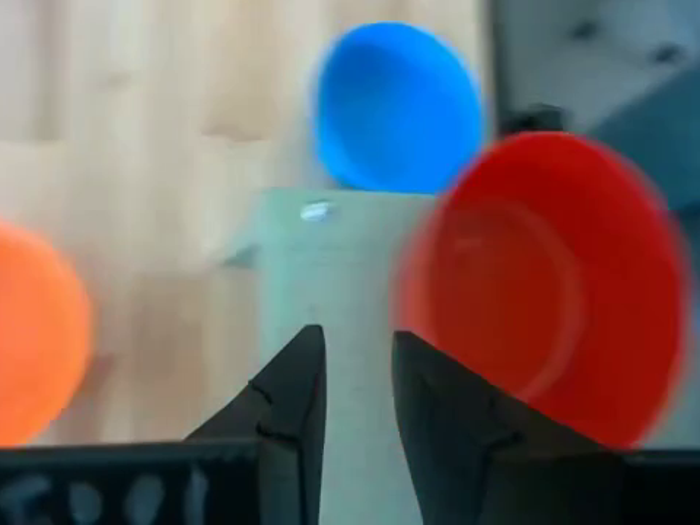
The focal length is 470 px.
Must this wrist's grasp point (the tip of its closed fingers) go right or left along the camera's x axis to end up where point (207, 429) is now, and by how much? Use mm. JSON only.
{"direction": "left", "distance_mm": 22}

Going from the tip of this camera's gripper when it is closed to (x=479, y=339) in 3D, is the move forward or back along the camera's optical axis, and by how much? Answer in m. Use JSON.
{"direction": "forward", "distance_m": 0.093}

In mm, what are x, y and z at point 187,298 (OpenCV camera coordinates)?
(-103, 23, 292)

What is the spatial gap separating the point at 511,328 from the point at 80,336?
0.208 meters

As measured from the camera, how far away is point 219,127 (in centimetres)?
31.2

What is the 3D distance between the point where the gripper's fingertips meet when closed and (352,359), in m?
0.077

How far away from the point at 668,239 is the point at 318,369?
169mm

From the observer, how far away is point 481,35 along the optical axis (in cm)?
40.5

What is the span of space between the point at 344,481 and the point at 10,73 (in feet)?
0.964

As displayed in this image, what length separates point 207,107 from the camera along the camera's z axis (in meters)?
0.310

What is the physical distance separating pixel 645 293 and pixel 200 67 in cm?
28.6

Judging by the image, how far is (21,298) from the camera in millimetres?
257

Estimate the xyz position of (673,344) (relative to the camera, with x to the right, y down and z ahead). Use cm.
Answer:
(12.2, 3.1, 18.4)

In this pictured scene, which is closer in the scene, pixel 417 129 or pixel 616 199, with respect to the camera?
pixel 616 199

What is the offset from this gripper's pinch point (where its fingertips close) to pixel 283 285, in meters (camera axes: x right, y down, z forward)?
(-0.029, -0.011, 0.068)

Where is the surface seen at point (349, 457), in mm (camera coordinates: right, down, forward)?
(0, 75, 180)

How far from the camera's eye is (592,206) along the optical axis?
7.88 inches

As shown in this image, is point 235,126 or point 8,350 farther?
point 235,126

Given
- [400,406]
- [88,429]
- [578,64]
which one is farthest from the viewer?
[578,64]

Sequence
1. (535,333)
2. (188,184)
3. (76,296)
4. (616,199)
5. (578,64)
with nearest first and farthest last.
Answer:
(616,199) < (535,333) < (76,296) < (188,184) < (578,64)

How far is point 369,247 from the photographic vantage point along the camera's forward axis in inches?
7.58

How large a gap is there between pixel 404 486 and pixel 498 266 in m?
0.100

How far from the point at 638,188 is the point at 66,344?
29.5 centimetres

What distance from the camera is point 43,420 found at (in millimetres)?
219

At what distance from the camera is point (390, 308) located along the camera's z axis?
193 millimetres

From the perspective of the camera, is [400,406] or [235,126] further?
[235,126]

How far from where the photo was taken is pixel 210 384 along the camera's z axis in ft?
0.958
